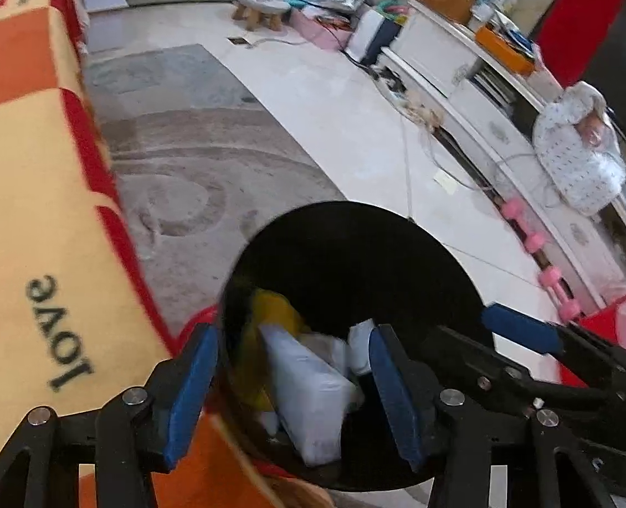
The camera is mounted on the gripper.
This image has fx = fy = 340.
What's the z-distance of the spot at <98, 173> from the camera? (Unit: centimetres)
Answer: From the lens, the spot at <98, 173> is about 18.5 centimeters away.
Please report the distance between the lens and the spot at <176, 53>. (Unit: centimetres)
Answer: The distance between the lens and the spot at <176, 53> is 109.4 centimeters.
The spot at <406, 73> from the spot at <459, 157>, distance? (Unit: centimetres)
Answer: The vector from the spot at <406, 73> to the spot at <459, 157> has a length of 47.2 centimeters.
Distance of the spot at <98, 173> relative to the spot at <176, 53>? (Unit: centimetres)
Answer: The spot at <176, 53> and the spot at <98, 173> are 123.2 centimeters apart.
Who is nearer to the camera, the spot at <459, 157> or the spot at <195, 309>?
Answer: Of the two, the spot at <459, 157> and the spot at <195, 309>, the one nearest the camera is the spot at <195, 309>.
Estimate the depth separation of the spot at <353, 127> relative to the spot at <7, 216>. (Unit: centimetres)
Answer: From the viewpoint, the spot at <353, 127> is farther than the spot at <7, 216> by approximately 105.4 centimeters.
Find the distance between the spot at <406, 73> and the camera. (Unit: centimetres)
Answer: From where the picture was taken, the spot at <406, 73> is about 140.3 centimeters away.
need distance the spot at <195, 309> to the spot at <7, 216>
(Unit: centimetres)
Answer: The distance of the spot at <195, 309> from the spot at <7, 216> is about 52.9 centimeters.
